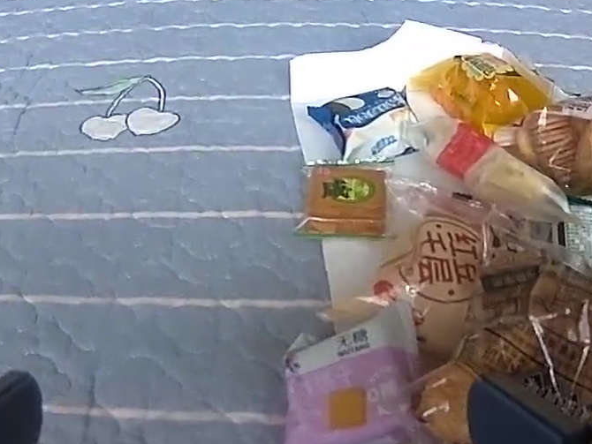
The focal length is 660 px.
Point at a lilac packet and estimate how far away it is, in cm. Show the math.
Pixel: (351, 384)
Opposite edges: (287, 417), (418, 365)
Size in the image = sqrt((418 - 287)^2 + (417 - 365)^2) = 141 px
Actual size: about 5.3 cm
Depth = focal length * actual size / size in the image = 660 * 5.3 / 141 = 24.8 cm
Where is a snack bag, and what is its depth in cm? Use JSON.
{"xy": [371, 125], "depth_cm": 38.0}
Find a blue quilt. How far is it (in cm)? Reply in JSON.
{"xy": [56, 184], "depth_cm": 39.8}
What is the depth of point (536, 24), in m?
0.578
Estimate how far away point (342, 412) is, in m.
0.232
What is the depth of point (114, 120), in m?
0.456
